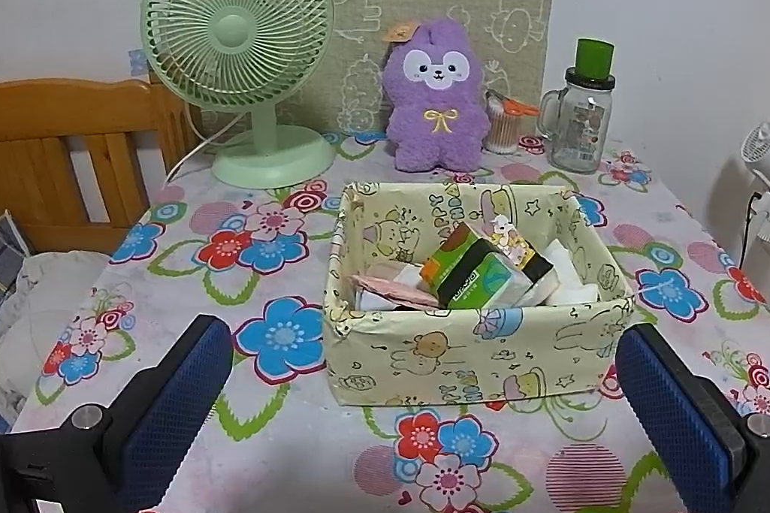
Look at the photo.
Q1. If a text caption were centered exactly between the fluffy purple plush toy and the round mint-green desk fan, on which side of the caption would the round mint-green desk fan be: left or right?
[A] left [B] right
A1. [A] left

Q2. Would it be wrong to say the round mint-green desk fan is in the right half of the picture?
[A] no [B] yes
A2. [B] yes

